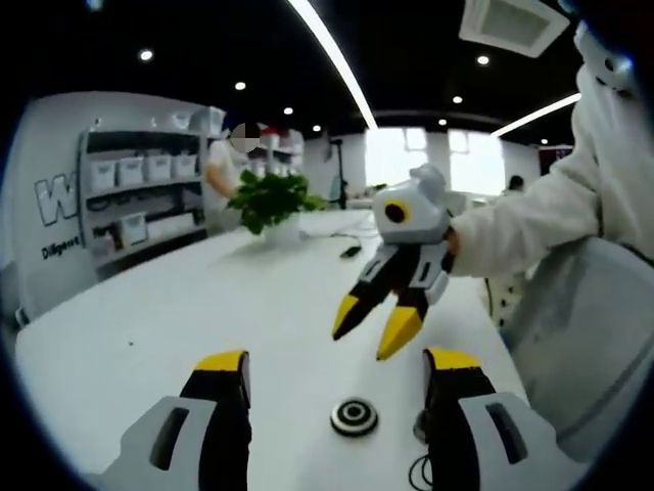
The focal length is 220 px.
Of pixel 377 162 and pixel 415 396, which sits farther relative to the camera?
pixel 377 162

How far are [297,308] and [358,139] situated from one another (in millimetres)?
5431

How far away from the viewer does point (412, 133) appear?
4.512m

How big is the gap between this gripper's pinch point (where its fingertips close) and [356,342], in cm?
19.0

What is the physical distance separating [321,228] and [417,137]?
4783 mm

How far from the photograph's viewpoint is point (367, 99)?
3704 mm

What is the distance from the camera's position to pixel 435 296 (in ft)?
0.588

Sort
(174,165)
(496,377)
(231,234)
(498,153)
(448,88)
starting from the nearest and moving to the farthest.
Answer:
(496,377), (231,234), (174,165), (448,88), (498,153)

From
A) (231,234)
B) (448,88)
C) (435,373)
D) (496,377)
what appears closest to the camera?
(435,373)

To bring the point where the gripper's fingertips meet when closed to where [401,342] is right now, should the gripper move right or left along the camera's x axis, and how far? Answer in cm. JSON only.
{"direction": "right", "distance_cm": 5.3}

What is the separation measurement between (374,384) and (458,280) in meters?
0.352

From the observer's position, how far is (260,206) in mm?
720

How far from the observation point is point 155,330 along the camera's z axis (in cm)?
28.5

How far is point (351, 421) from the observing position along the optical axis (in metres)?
0.149

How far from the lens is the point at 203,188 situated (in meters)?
2.025

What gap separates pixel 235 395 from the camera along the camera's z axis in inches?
2.63

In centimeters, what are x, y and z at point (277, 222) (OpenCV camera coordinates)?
(-19.6, -10.1, 74.8)

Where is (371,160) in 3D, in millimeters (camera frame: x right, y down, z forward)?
(942, -2216, 4932)

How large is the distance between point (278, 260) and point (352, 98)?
434.1 centimetres

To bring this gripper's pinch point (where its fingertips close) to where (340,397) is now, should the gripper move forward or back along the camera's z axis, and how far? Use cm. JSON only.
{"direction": "forward", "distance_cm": 8.1}

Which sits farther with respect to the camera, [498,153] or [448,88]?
[498,153]

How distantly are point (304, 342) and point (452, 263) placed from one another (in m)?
0.224

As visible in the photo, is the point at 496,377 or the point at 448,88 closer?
the point at 496,377

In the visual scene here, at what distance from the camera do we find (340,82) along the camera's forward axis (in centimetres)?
298.5

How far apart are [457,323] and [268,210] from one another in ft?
2.173

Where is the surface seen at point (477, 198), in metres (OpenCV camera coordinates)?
(3.531, -1.267, 4.347)

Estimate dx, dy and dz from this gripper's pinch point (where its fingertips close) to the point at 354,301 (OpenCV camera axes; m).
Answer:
(0.018, -0.008, 0.097)
